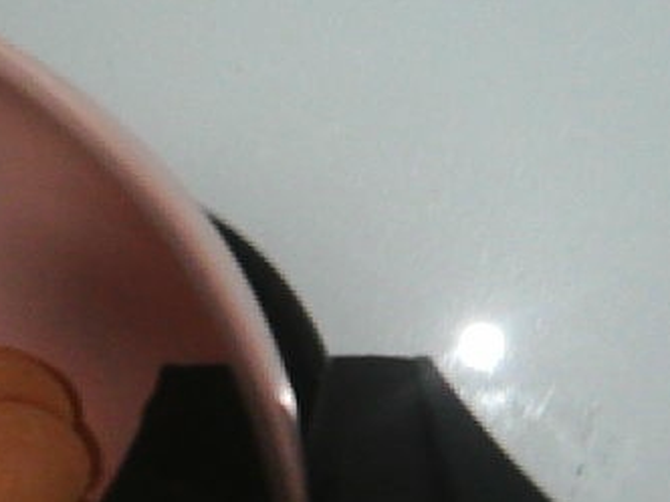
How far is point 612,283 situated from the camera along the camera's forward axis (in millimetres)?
351

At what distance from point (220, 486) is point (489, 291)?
266mm

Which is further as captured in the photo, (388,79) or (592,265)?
(388,79)

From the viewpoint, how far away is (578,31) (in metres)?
0.413

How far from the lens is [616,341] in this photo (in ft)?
1.113

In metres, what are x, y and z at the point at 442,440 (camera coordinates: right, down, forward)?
(0.010, 0.018, 0.096)

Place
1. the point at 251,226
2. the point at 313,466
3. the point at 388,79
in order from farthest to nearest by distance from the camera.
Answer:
the point at 388,79 → the point at 251,226 → the point at 313,466

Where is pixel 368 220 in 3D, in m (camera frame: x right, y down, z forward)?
(0.012, -0.011, 0.362)

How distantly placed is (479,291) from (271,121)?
105 millimetres

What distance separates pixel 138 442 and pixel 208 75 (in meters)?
0.316

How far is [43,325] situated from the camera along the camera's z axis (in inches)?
5.73

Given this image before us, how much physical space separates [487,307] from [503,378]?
0.026 metres

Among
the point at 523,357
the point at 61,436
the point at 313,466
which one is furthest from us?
the point at 523,357

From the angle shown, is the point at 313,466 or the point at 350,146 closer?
the point at 313,466

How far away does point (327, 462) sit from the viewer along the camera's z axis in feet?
0.305

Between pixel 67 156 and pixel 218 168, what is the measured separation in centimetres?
23.8

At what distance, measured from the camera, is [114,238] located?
0.140m

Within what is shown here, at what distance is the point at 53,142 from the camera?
13.6cm

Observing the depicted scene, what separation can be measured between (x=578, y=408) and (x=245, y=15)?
8.22 inches

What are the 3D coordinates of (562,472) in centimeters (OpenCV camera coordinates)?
(6.9, 6.7, 31.6)

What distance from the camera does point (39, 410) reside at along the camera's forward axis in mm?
143

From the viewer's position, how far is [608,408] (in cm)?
32.7

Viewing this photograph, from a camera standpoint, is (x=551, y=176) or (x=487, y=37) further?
(x=487, y=37)
